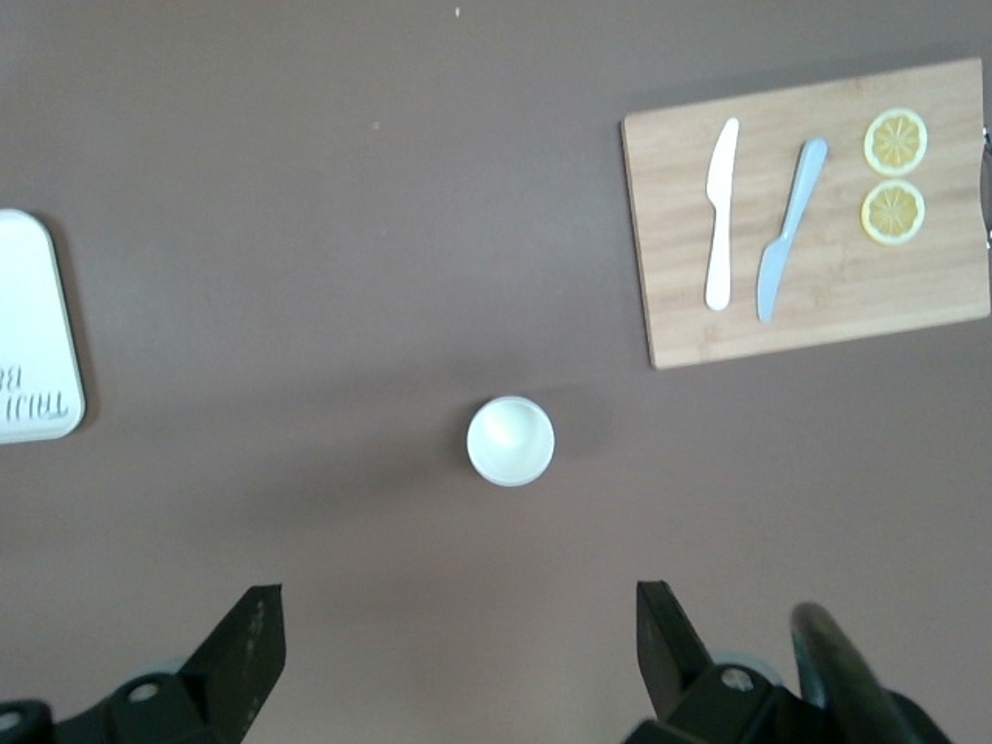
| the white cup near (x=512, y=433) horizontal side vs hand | Right. |
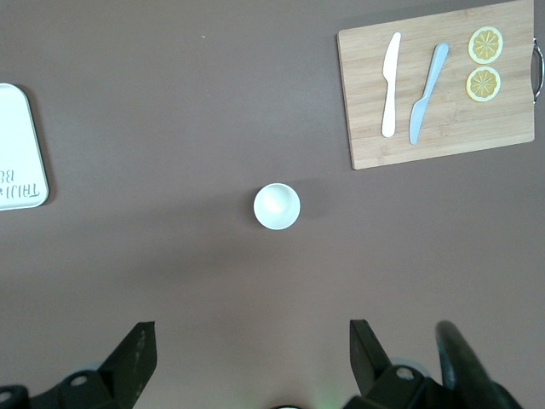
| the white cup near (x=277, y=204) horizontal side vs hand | Right. |
